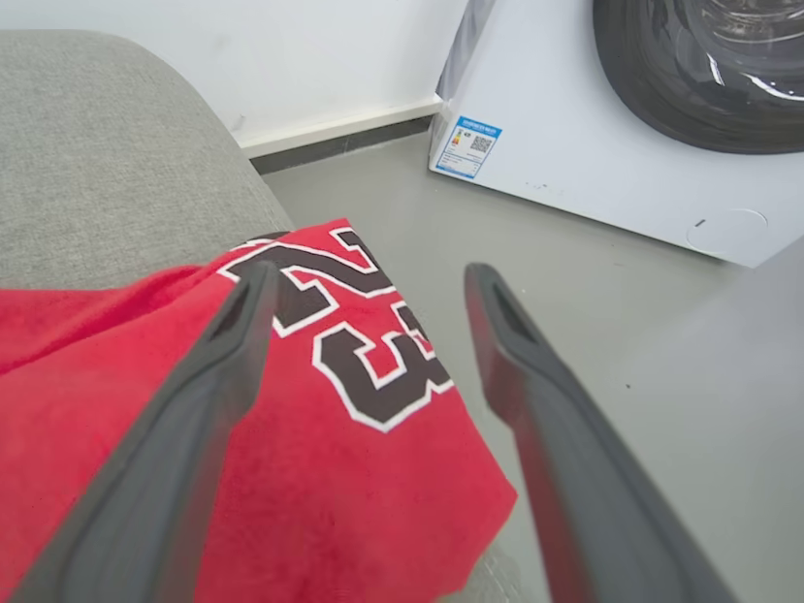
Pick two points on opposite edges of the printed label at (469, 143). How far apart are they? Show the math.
True size ≈ 10.0 cm
Opposite edges: (454, 174), (481, 123)
Size in the image = √((481 - 454)² + (174 - 123)²) = 58 px
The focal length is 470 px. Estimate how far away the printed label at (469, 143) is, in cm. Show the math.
Distance from the camera = focal length · true size / size in the image = 470 · 10.0 / 58 = 81.0 cm
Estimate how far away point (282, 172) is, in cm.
75.6
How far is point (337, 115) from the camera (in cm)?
72.8
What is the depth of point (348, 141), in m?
0.784
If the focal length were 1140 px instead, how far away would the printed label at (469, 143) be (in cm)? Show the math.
Distance from the camera = focal length · true size / size in the image = 1140 · 10.0 / 58 = 196.6 cm
